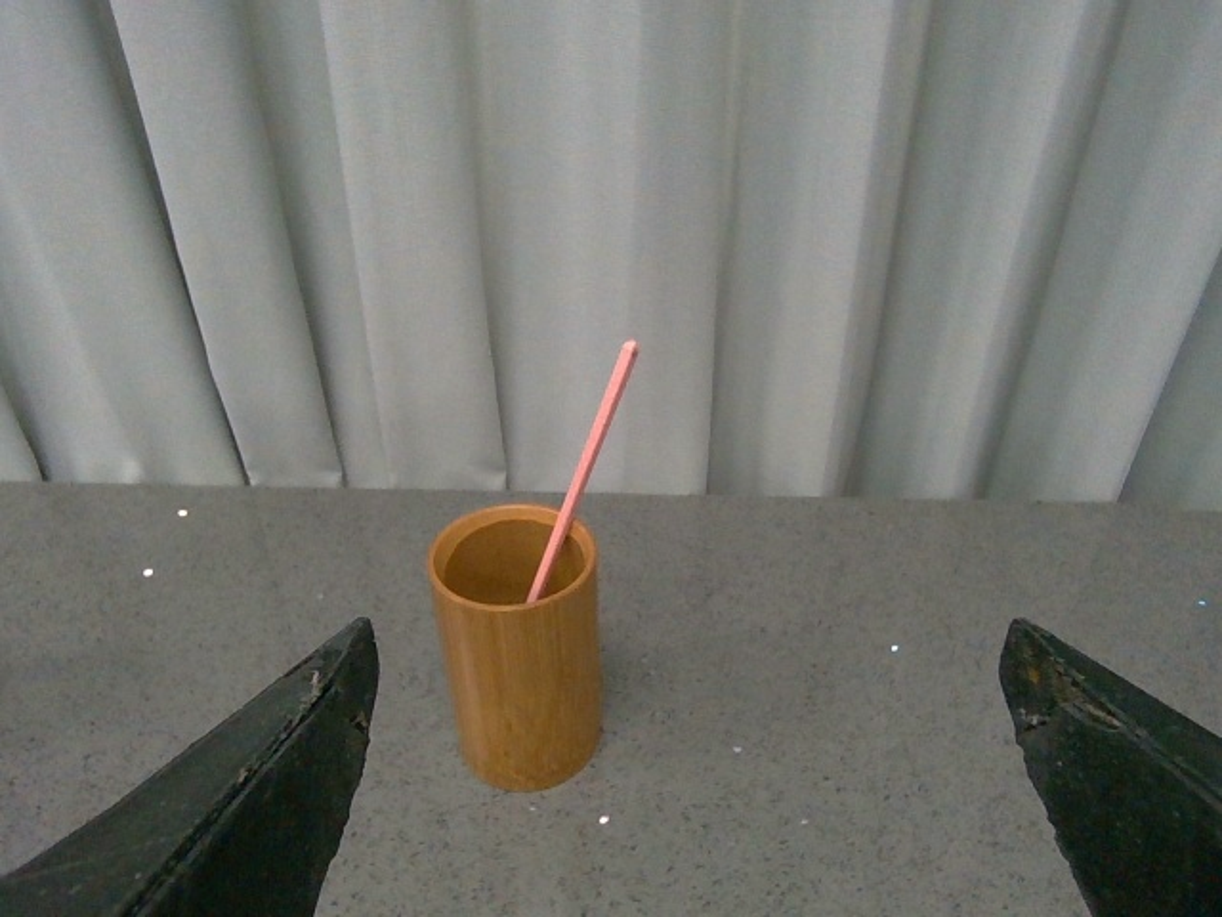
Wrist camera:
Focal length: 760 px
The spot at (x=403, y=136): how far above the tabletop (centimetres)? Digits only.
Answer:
28.3
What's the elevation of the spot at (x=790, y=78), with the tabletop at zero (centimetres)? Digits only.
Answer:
31.4
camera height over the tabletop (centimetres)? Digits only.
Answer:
35.5
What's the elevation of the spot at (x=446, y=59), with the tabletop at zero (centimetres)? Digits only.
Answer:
32.6
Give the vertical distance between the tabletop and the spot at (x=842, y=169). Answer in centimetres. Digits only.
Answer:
26.0
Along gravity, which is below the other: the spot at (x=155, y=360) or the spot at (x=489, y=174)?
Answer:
spot at (x=155, y=360)
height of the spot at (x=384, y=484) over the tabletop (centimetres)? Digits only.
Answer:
0.0
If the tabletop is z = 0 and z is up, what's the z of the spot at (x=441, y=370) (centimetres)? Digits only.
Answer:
11.4
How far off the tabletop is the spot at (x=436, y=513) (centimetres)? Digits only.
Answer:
0.0
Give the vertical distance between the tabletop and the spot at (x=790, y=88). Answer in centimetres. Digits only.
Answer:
30.8
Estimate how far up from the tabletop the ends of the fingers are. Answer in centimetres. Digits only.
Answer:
28.4
